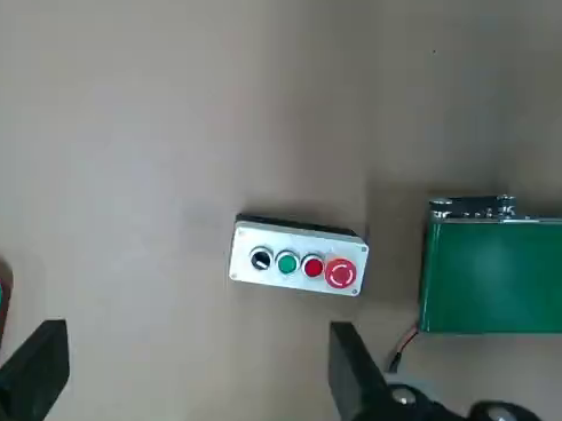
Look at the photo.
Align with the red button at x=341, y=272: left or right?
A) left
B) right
B) right
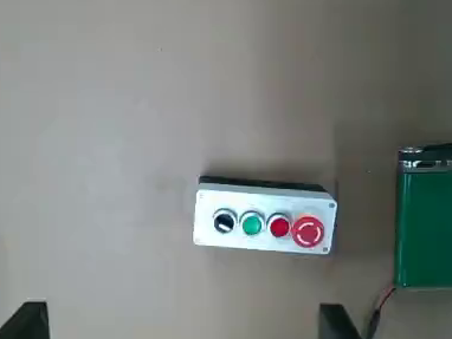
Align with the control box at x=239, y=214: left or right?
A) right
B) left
A) right
